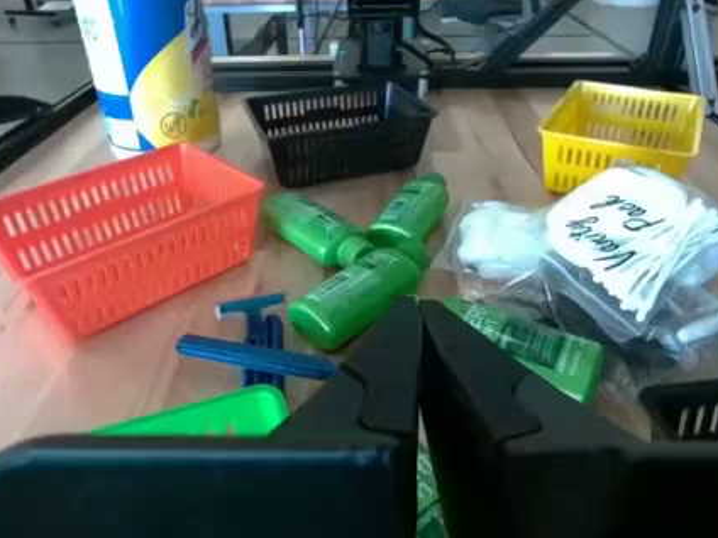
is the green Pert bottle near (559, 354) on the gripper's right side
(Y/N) Y.
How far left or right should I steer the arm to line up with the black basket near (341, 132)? Left 3.3 centimeters.
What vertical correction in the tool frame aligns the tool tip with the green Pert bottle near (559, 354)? Down 8.6 centimeters.
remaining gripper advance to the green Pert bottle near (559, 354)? 13.1 centimeters.
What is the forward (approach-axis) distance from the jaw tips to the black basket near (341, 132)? 36.5 centimeters.
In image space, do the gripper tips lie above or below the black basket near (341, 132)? Below.
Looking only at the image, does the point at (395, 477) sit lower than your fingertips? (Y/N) Y.
